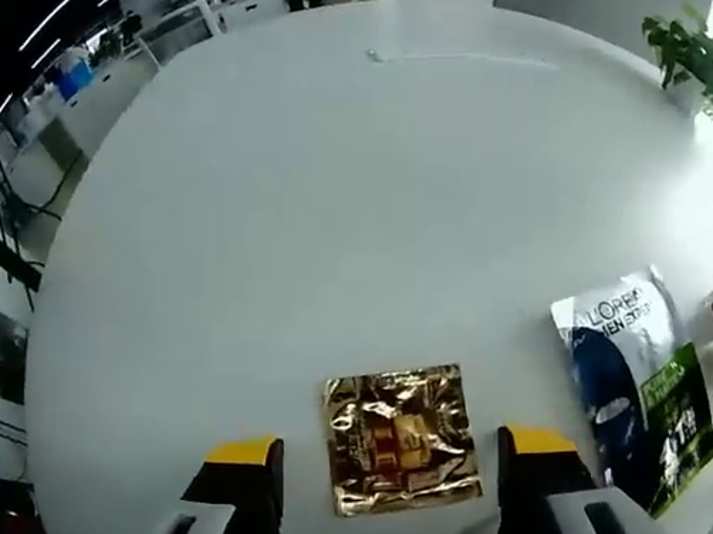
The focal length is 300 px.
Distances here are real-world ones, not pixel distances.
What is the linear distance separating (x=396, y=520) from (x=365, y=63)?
16.33 inches

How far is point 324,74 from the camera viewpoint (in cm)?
29.5

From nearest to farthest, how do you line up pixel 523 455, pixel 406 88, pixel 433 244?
pixel 523 455, pixel 433 244, pixel 406 88

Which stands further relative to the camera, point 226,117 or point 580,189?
point 226,117

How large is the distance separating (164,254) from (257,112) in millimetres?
168

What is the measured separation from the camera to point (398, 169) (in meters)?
0.19

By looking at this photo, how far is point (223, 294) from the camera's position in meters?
0.16

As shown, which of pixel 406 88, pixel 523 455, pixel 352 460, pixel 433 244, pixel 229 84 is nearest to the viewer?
pixel 523 455

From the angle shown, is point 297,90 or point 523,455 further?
point 297,90

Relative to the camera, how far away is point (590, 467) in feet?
0.29

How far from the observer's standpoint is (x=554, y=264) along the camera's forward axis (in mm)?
147

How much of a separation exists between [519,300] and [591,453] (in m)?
0.09

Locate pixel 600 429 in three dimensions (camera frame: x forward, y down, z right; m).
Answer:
(0.095, 0.078, 0.119)

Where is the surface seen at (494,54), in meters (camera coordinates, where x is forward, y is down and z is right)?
(0.325, -0.319, 0.191)

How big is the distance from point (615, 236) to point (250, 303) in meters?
0.24

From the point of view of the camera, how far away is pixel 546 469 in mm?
59

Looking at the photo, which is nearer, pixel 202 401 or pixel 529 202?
pixel 202 401

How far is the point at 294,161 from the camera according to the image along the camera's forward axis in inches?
8.27

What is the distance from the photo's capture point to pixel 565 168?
0.619ft

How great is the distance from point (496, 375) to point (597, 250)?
0.374 ft

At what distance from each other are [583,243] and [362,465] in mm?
181

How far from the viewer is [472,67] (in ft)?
0.95

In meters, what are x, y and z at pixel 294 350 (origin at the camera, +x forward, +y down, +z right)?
(0.138, 0.039, -0.030)
